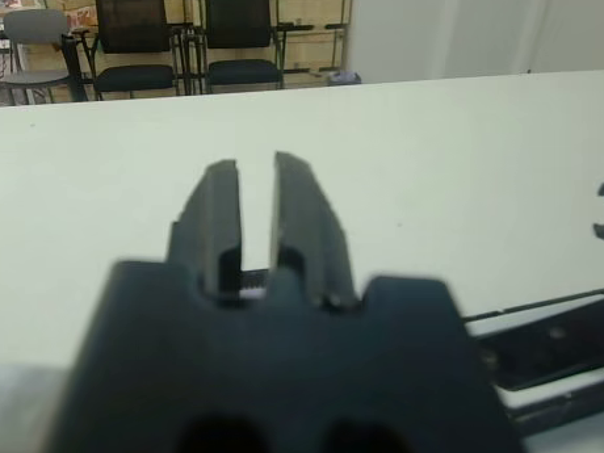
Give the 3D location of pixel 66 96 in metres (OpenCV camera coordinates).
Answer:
(-1.337, -0.738, 2.018)

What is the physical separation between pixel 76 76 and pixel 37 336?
2199mm

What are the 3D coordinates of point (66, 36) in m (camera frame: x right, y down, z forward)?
(-1.236, -1.002, 1.842)

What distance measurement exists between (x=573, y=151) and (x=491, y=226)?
8.18 inches

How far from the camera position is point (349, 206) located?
0.33 meters

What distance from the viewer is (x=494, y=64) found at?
8.771ft

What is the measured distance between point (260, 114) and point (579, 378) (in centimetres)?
45.6

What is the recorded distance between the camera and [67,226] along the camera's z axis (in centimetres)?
28.8

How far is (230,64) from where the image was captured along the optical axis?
2205 millimetres

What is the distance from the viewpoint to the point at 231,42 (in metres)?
2.19

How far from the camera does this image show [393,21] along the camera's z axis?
2.49 metres

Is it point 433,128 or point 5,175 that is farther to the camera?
point 433,128

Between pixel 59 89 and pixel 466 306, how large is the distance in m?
2.40

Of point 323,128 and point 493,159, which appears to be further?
point 323,128

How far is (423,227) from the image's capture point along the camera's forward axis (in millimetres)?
305

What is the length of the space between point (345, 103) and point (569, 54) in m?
2.48

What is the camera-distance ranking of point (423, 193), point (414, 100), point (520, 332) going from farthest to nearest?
1. point (414, 100)
2. point (423, 193)
3. point (520, 332)

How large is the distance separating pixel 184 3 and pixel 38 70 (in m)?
0.97

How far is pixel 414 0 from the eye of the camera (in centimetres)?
244.1

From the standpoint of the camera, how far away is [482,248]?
0.938 feet

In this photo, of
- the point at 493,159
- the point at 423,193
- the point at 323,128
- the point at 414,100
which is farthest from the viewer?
the point at 414,100

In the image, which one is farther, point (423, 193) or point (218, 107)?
point (218, 107)

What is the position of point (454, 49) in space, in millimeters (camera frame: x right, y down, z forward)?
(998, -1167, 2603)
